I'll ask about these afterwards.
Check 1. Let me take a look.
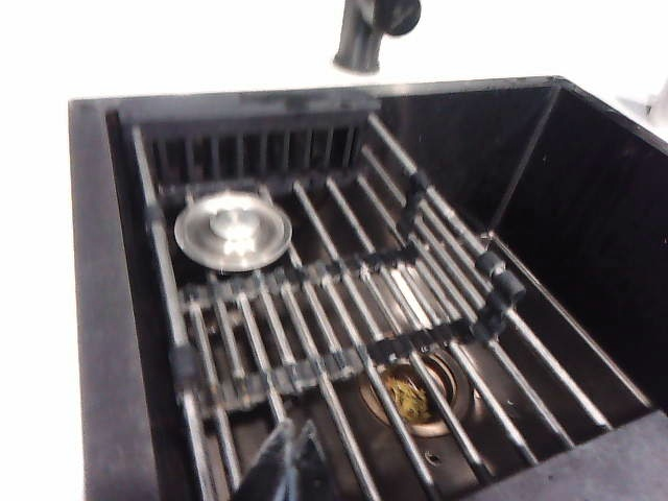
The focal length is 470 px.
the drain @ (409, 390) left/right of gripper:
right
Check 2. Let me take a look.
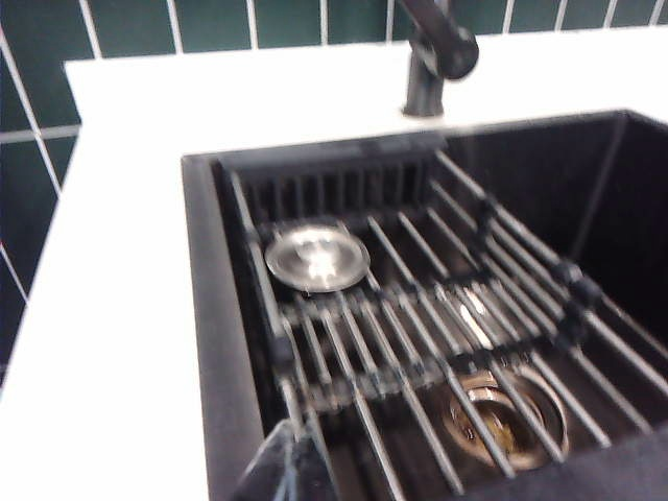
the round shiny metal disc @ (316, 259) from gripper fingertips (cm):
29.3
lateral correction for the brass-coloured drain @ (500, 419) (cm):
right by 16.0
